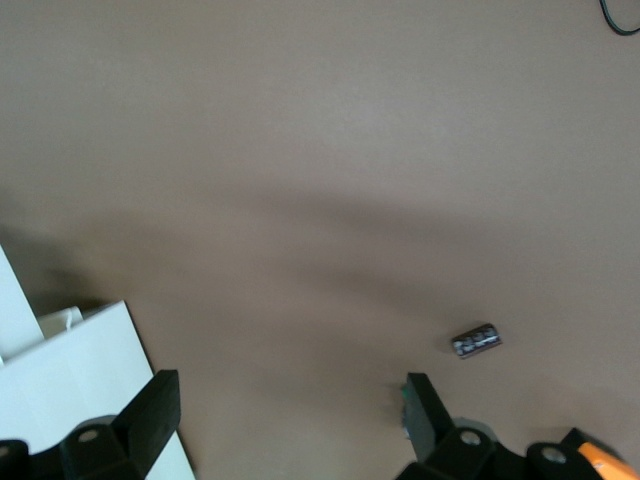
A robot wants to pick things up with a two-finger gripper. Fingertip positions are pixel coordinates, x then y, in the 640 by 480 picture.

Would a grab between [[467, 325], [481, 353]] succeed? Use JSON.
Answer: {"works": true}

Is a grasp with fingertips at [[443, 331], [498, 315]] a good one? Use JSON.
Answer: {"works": false, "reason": "slips"}

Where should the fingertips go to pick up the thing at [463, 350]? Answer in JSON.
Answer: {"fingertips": [[447, 344], [502, 330]]}

